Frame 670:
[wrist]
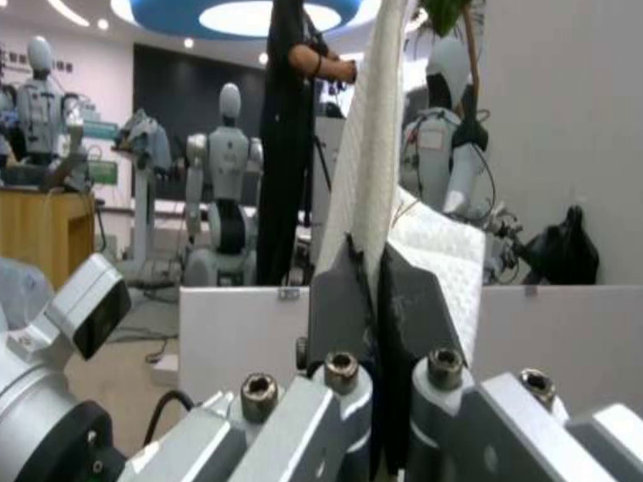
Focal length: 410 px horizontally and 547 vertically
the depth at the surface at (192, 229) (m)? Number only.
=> 2.96
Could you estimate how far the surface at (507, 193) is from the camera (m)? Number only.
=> 2.17
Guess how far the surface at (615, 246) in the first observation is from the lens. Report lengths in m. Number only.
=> 1.63
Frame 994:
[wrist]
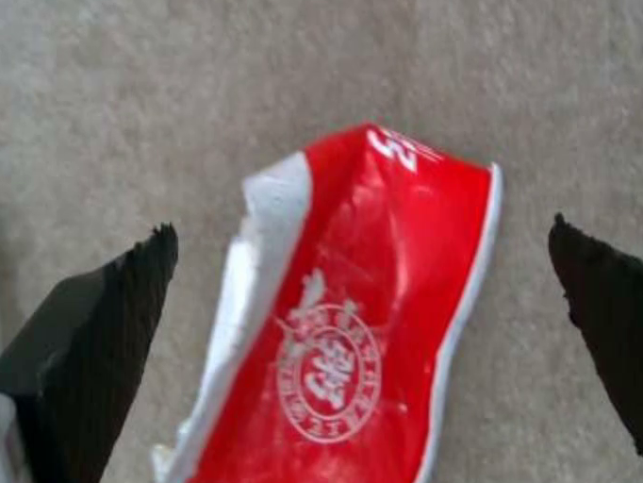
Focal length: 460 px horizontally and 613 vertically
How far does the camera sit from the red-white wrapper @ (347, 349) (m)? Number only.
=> 0.17
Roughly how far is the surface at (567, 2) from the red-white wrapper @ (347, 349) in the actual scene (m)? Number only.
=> 0.15
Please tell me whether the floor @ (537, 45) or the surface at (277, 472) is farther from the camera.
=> floor @ (537, 45)
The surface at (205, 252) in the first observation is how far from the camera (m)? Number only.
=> 2.71
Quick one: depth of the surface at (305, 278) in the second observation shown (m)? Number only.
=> 0.17
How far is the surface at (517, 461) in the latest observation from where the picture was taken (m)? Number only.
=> 0.19
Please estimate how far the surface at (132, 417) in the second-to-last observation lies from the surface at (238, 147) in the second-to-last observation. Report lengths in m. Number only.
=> 1.88
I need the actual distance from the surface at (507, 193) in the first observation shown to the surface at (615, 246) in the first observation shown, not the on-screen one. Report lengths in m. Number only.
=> 0.61
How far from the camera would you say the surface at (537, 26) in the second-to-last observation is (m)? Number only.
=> 2.02
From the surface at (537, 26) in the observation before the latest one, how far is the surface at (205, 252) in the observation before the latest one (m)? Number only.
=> 2.11
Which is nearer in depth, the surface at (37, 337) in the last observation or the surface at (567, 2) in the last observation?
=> surface at (37, 337) in the last observation
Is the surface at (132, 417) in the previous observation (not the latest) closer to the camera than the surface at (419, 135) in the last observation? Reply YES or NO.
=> NO
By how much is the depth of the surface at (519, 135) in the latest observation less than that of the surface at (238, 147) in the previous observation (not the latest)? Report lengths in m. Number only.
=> 2.71
